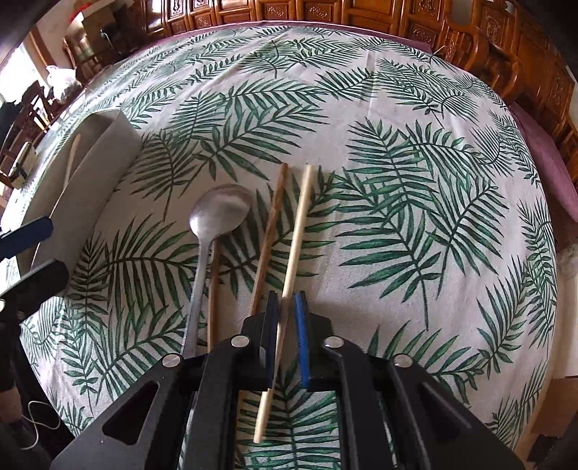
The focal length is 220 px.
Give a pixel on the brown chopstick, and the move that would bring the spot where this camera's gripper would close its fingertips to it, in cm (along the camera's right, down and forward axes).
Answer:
(273, 231), offset (-1.0, -4.4, 1.5)

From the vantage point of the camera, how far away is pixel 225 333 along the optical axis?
0.125 m

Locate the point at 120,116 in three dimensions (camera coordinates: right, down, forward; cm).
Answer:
(-16.6, -12.6, 14.5)

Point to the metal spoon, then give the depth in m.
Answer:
[220, 213], 0.140 m

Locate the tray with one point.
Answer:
[98, 170]

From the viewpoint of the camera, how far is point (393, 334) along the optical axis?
0.387 feet

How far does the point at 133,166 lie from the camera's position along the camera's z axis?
0.184 m

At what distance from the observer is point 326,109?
0.189 m

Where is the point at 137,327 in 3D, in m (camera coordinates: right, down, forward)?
(-0.110, 0.061, 0.128)

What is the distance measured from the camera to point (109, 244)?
15.4 centimetres

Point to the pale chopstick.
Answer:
(300, 224)

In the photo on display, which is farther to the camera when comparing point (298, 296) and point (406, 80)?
point (406, 80)

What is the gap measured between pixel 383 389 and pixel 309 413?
67 mm

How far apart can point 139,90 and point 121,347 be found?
0.412 metres

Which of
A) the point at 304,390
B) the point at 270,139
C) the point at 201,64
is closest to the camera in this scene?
the point at 304,390

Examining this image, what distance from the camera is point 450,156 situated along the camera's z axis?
0.536ft

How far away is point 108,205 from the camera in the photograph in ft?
0.556

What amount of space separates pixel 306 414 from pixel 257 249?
0.110 m

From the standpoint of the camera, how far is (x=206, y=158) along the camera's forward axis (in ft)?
0.574

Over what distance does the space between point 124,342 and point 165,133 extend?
21.0 cm

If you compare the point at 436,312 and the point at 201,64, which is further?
the point at 201,64
